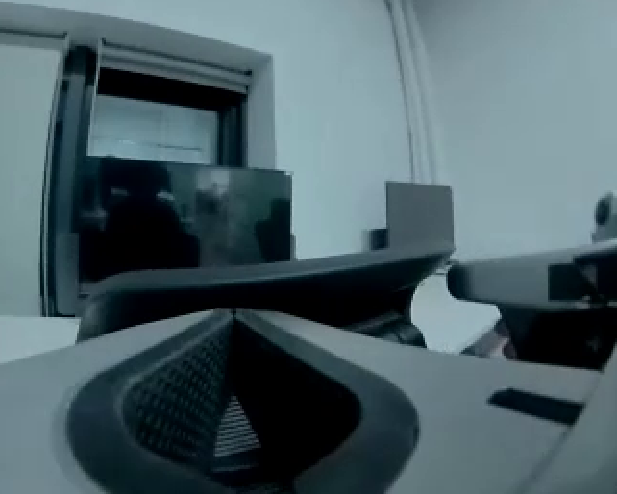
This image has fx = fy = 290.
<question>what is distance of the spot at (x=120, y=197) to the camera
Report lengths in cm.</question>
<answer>Roughly 63.5 cm.</answer>
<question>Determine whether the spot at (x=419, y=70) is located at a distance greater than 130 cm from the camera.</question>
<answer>Yep.</answer>
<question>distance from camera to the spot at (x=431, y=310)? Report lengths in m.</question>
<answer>Roughly 1.100 m.</answer>
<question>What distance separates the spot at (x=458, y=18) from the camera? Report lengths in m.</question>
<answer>Roughly 1.750 m.</answer>
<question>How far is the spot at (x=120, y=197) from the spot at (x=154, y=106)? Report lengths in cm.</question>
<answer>Roughly 86.2 cm.</answer>
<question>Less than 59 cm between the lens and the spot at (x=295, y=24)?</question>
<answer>Nope.</answer>
